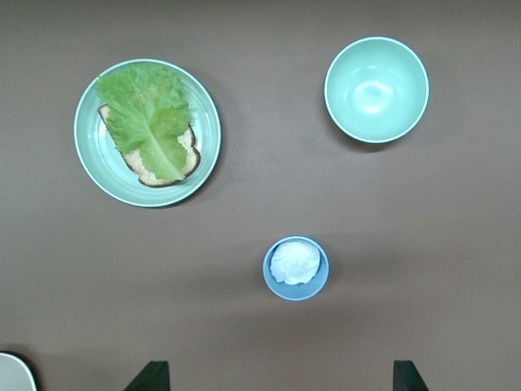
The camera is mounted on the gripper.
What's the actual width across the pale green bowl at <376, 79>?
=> about 13.4 cm
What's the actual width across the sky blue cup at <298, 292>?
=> about 8.7 cm
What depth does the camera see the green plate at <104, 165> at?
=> about 53.0 cm
